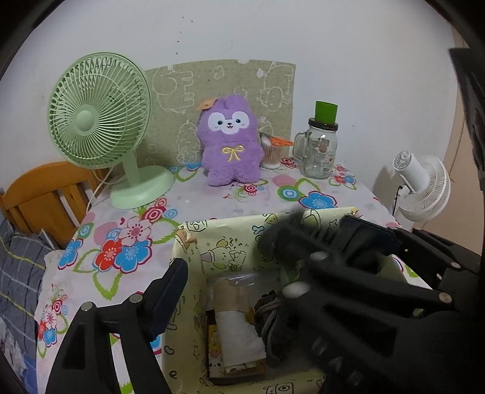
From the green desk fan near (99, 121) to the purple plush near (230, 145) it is 0.256 metres.
